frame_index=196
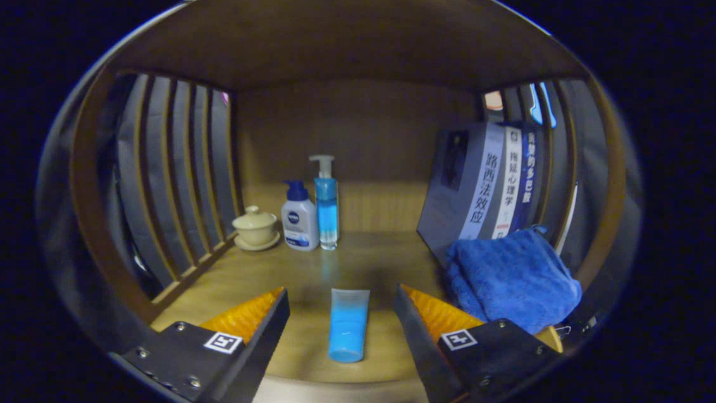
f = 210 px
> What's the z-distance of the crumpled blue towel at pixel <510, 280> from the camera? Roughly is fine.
approximately 0.16 m
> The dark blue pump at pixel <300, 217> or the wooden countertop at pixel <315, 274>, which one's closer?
the wooden countertop
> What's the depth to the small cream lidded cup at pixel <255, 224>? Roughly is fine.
approximately 0.32 m
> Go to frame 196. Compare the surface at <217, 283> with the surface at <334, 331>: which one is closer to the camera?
the surface at <334, 331>
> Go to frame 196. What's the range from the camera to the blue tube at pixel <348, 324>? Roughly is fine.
approximately 0.16 m
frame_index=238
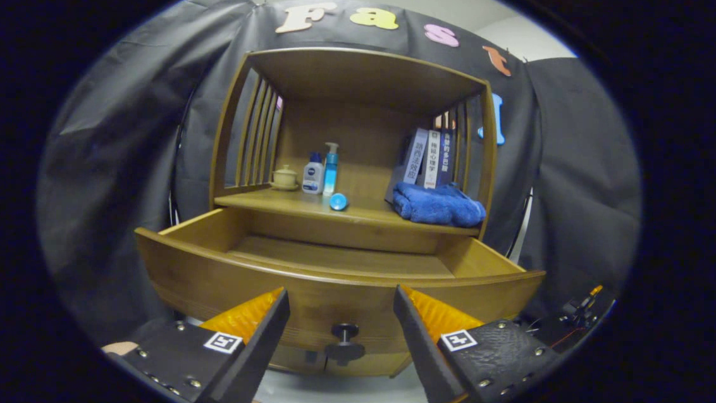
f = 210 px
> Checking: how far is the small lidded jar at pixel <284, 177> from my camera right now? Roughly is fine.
approximately 0.58 m
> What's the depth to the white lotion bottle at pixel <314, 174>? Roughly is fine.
approximately 0.59 m
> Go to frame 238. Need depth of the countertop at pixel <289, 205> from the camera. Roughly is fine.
approximately 0.37 m
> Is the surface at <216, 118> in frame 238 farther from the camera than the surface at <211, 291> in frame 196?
yes
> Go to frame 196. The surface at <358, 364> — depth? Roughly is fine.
approximately 0.13 m
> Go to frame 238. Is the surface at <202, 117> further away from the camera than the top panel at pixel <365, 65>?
yes
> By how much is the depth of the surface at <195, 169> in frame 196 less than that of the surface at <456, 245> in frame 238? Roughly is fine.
0.16 m
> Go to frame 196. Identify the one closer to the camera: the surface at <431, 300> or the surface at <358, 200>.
the surface at <431, 300>
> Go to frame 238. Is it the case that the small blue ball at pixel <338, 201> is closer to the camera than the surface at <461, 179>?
yes
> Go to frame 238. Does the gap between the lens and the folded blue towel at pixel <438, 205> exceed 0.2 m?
yes
